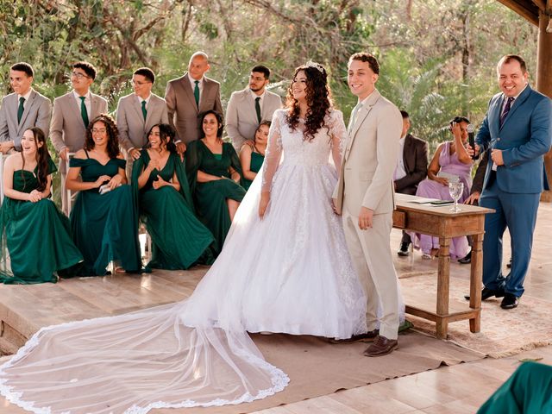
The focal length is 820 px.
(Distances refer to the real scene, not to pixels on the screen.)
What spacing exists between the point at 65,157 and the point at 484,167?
3259 millimetres

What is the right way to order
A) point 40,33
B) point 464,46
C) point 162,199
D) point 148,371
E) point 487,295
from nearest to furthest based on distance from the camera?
point 148,371 < point 487,295 < point 162,199 < point 40,33 < point 464,46

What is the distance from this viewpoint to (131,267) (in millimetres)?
6383

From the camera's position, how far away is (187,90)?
7.16m

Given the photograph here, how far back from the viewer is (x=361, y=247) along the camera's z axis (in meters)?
4.50

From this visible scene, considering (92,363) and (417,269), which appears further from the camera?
(417,269)

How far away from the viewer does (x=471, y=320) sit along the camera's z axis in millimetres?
4840

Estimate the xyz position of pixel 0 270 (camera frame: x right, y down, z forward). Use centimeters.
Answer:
(-205, 47, 614)

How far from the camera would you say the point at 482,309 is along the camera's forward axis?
5.38 meters

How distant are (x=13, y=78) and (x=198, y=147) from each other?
1.60 meters

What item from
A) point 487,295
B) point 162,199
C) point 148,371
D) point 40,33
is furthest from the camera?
point 40,33

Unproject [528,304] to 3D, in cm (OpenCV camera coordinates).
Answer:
(169, 66, 553)

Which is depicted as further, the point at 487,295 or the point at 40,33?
the point at 40,33

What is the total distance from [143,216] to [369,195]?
290cm

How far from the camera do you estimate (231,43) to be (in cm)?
1262

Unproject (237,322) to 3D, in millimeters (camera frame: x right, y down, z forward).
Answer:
(-214, 643, 4602)

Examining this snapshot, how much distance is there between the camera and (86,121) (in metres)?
6.79

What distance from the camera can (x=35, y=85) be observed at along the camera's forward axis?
977 centimetres

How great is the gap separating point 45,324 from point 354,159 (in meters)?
2.08

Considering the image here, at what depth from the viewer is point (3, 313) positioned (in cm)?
530

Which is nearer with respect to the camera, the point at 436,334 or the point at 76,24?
the point at 436,334

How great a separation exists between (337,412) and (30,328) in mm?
2208

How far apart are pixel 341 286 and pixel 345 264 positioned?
0.45 ft
